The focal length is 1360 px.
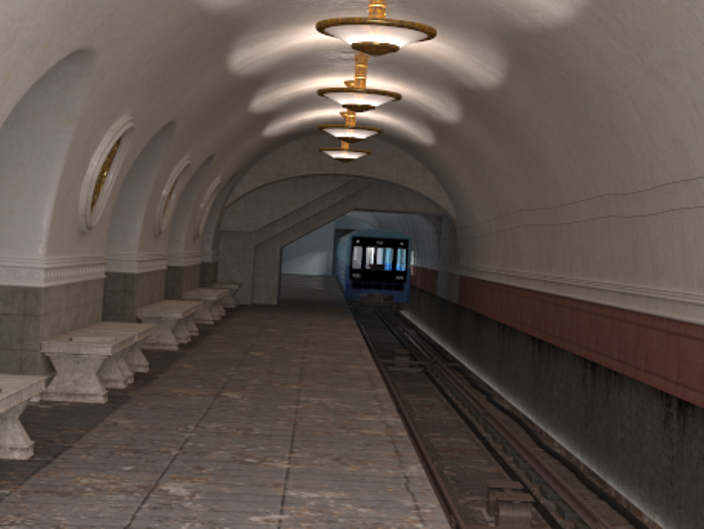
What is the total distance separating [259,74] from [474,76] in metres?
2.93

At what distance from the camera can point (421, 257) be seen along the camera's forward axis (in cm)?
4310

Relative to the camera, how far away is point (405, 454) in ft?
32.4

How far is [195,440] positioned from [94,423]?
105cm

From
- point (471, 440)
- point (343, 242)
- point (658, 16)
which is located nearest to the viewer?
point (658, 16)

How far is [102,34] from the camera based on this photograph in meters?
10.3

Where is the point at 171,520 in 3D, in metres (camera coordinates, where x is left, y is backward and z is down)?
(0.93, -7.18, 1.32)

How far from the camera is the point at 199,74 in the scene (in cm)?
1506

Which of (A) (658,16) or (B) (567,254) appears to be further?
(B) (567,254)

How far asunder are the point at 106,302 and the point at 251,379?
382cm

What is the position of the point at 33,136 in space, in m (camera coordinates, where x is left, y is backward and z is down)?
(2.70, -11.58, -1.09)

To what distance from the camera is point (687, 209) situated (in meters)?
11.6

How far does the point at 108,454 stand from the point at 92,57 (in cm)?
326

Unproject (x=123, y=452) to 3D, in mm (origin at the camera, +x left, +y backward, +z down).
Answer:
(1529, -9315, 1256)

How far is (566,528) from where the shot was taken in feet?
42.1

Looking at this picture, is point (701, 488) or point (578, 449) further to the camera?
point (578, 449)

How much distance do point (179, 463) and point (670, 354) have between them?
528 centimetres

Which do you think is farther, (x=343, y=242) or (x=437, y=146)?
(x=343, y=242)

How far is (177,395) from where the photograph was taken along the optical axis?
1280 cm

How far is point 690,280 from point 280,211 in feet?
66.0

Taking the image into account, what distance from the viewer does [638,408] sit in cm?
1396

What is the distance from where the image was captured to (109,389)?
13.0 meters

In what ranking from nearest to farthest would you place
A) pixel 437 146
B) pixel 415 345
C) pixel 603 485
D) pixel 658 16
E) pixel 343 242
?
pixel 658 16, pixel 603 485, pixel 437 146, pixel 415 345, pixel 343 242
